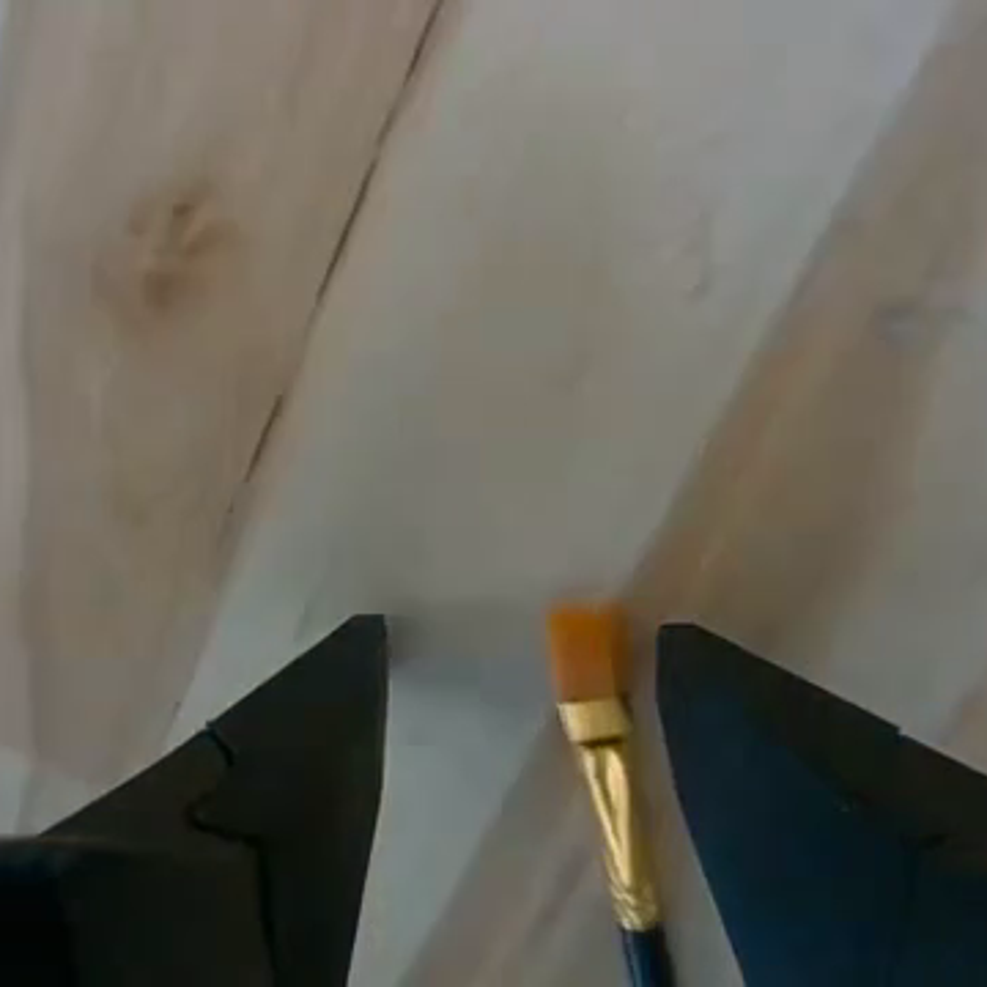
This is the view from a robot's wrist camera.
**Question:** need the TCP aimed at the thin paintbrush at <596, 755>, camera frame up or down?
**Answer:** Down

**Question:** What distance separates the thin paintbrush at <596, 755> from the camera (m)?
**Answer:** 0.112 metres

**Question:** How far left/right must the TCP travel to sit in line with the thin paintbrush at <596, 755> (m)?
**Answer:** Right 0.009 metres

